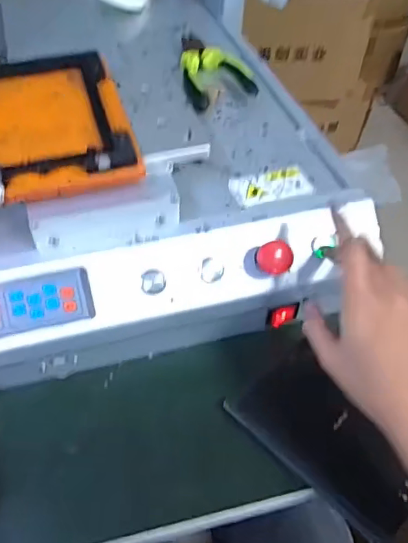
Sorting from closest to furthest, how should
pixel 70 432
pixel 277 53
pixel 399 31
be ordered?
pixel 70 432
pixel 277 53
pixel 399 31

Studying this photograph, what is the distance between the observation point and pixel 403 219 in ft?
6.51

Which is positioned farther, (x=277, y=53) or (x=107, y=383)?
(x=277, y=53)

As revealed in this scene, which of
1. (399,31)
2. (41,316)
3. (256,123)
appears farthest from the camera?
(399,31)

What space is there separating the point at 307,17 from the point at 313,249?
1.26 metres

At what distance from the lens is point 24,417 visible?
0.44m

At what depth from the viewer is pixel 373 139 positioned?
80.70 inches

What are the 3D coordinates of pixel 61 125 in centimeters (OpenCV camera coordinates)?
(-12.6, -12.9, 44.6)

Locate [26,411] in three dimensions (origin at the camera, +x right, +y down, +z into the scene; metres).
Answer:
(-0.159, 0.126, 0.441)

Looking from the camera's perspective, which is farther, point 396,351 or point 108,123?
point 108,123

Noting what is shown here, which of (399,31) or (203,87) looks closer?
(203,87)

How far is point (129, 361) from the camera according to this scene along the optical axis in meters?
0.47

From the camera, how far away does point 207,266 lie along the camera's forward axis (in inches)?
16.61

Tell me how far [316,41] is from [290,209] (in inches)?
49.59

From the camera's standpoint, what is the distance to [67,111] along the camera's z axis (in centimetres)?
45.9

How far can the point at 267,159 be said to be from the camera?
1.609ft

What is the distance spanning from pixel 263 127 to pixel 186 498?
1.168 feet

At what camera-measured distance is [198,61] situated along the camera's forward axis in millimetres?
584

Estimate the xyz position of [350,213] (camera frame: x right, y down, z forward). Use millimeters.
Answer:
(122, -48, 449)

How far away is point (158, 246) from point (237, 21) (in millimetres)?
441

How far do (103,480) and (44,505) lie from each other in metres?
0.05

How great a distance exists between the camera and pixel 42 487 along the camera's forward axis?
40.0 cm

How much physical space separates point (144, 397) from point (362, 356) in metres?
0.20
